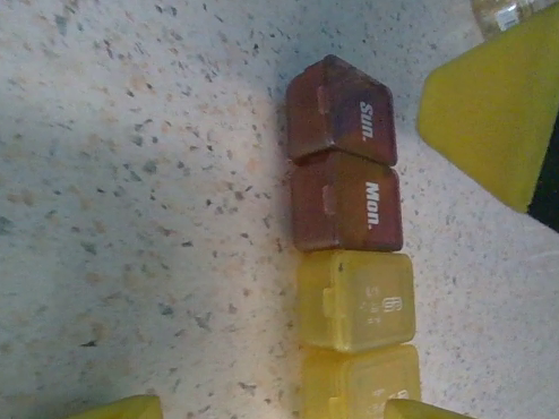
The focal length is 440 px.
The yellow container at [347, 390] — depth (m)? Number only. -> 0.120
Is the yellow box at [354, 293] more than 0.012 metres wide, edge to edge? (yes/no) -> yes
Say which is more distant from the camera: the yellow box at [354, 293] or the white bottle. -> white bottle
